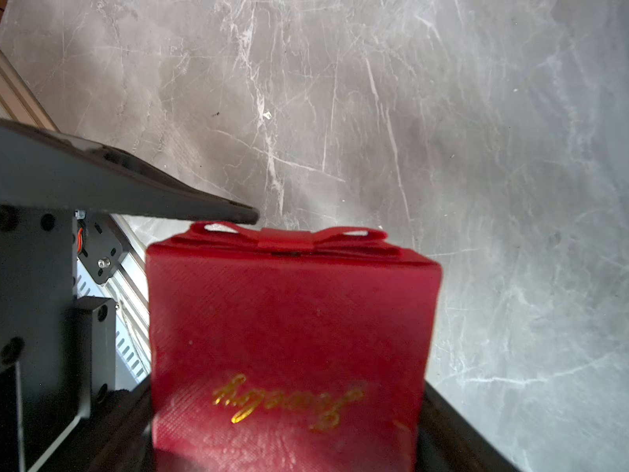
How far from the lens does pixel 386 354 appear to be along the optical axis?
71 millimetres

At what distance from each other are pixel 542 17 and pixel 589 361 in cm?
21.5

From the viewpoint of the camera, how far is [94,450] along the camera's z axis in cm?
5.7

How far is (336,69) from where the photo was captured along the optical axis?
0.22 m

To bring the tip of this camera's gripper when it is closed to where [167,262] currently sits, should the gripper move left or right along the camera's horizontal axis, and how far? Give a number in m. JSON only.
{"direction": "left", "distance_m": 0.026}

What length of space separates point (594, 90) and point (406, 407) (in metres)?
0.23

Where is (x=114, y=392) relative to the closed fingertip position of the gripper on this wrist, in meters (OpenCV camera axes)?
(-0.098, 0.031, 0.038)

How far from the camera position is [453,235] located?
21.4 cm

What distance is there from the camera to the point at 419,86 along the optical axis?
0.684 ft

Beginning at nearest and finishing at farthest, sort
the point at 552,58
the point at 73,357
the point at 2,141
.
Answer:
the point at 2,141 → the point at 73,357 → the point at 552,58

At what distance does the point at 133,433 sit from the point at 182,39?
30.8 cm

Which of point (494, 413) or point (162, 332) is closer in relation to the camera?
point (162, 332)

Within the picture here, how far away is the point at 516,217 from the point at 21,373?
279 millimetres

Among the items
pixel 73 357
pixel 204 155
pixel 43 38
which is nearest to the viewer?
pixel 73 357

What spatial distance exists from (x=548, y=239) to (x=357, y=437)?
0.20 metres

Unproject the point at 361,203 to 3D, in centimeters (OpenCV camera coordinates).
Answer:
(3.7, -2.5, 22.7)

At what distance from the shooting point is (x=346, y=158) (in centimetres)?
22.5

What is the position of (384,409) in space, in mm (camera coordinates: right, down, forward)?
(18, 43, 73)

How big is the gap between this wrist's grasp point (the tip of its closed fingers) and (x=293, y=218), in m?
0.16

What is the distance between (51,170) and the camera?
0.06 meters

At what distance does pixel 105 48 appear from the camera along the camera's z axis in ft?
0.89

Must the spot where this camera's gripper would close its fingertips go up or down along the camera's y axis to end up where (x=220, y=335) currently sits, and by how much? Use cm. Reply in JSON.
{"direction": "up", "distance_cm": 2.4}

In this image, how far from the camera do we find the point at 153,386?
0.07 m

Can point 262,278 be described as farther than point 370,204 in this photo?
No

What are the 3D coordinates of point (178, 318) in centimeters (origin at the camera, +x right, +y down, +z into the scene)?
(-3.6, 2.0, 6.6)

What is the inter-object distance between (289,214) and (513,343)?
19.2 centimetres

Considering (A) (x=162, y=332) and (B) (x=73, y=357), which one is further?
(B) (x=73, y=357)
